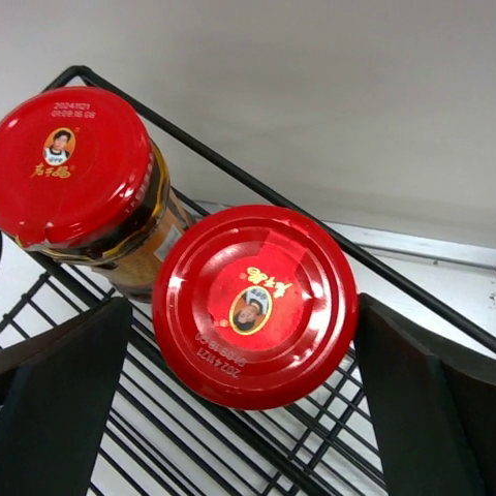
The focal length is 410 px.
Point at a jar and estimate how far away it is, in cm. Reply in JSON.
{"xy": [73, 175], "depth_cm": 14.6}
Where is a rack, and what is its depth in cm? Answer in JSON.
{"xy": [171, 441], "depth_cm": 37.3}
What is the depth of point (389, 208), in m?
0.394
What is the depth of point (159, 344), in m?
0.130
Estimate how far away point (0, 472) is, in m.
0.074
